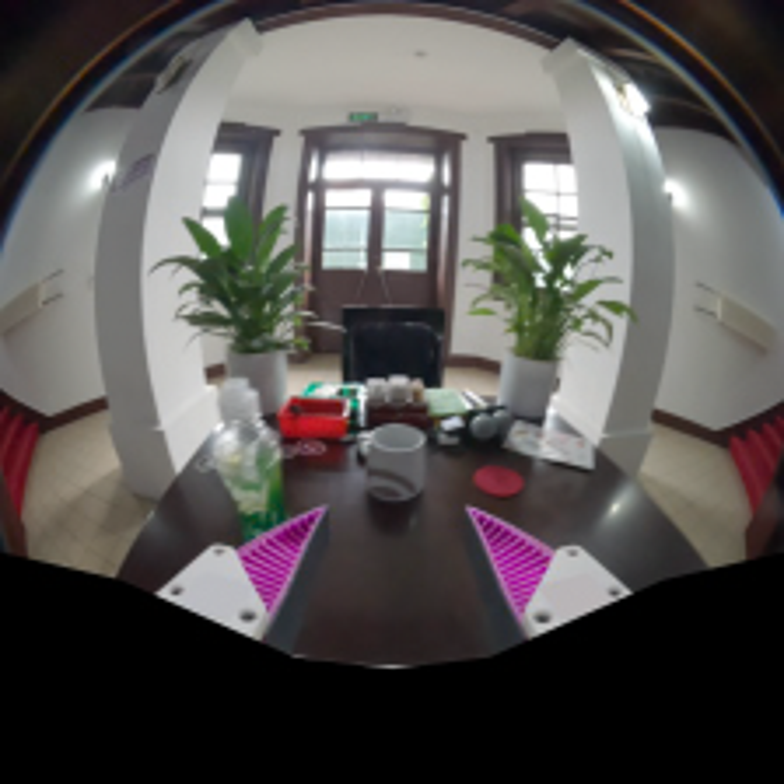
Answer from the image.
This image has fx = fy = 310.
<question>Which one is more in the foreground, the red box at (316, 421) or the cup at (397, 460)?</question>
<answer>It looks like the cup is nearer.</answer>
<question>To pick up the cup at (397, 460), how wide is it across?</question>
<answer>roughly 8.9cm</answer>
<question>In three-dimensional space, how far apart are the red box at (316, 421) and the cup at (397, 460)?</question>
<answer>It's about 23.3cm.</answer>
